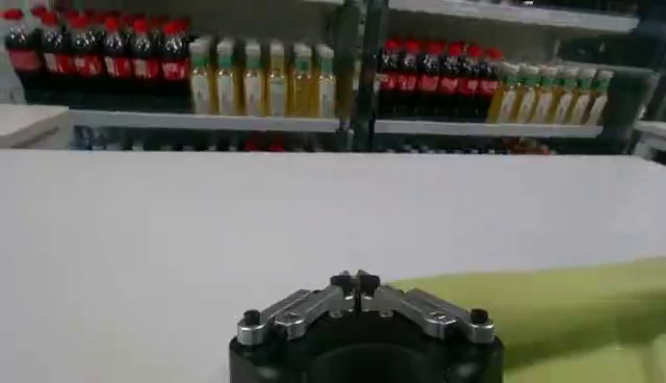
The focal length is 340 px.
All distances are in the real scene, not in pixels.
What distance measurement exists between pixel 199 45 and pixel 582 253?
38.04 inches

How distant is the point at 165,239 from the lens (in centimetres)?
32.1

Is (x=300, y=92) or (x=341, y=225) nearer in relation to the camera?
(x=341, y=225)

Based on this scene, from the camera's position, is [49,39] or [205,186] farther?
[49,39]

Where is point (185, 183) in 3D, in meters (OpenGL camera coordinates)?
(-0.186, 0.015, -0.429)

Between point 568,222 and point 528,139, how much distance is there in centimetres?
114.1

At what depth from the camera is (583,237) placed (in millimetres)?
390

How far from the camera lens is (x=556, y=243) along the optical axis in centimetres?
37.5

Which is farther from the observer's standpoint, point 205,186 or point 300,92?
point 300,92

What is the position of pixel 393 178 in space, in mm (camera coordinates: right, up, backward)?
(87, 25, -500)

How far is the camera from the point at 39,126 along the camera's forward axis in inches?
24.24

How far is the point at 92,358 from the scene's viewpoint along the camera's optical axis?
0.205m

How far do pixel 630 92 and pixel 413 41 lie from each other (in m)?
0.778

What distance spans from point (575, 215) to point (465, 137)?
3.283 feet

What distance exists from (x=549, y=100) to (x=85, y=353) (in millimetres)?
1377

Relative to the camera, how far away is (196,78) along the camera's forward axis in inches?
37.31

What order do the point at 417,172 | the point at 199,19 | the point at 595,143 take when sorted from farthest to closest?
the point at 595,143, the point at 199,19, the point at 417,172

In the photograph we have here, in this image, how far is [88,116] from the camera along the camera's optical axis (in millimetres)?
921

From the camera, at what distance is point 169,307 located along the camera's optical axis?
24.7 centimetres

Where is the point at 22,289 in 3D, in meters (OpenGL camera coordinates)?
(-0.229, -0.069, -0.251)

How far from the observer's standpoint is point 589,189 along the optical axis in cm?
53.0

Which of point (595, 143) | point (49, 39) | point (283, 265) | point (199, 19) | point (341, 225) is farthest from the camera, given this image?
point (595, 143)

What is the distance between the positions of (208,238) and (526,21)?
1173 mm
